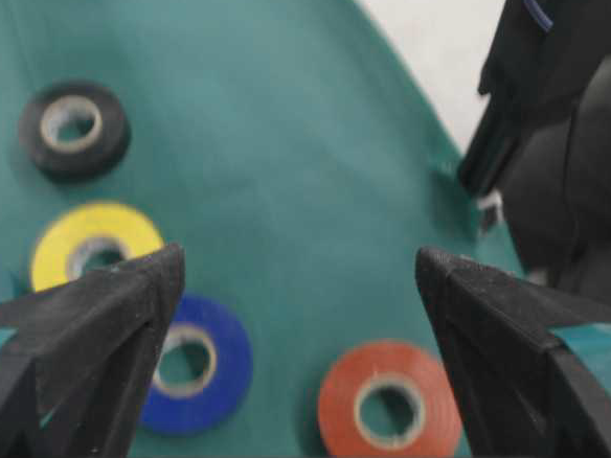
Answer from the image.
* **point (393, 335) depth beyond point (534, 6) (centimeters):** 13
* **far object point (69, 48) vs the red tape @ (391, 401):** point (69, 48)
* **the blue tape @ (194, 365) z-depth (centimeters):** 37
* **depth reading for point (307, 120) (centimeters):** 44
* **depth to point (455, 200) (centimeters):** 42
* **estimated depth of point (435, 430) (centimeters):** 35
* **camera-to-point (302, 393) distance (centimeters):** 37
